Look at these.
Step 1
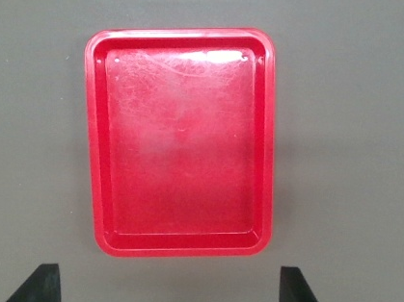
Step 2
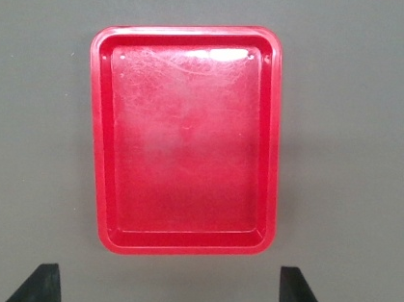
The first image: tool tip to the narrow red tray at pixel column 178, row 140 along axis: 40.1 centimeters
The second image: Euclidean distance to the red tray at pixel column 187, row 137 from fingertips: 40.0 centimeters
